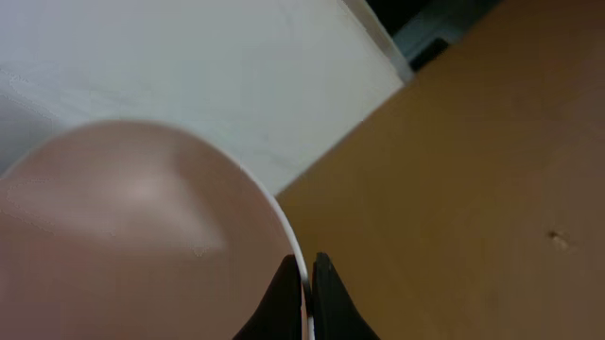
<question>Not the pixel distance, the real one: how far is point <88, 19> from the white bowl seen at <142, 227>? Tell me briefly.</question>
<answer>roughly 19.0 cm</answer>
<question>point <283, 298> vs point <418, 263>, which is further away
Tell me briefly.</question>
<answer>Looks like point <418, 263>.</answer>
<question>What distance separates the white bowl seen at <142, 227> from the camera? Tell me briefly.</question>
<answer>I'd say 14.6 cm.</answer>
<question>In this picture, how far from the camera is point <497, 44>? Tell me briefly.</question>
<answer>Estimated at 43.5 cm.</answer>
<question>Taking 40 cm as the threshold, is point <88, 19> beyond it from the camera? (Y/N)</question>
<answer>N.</answer>
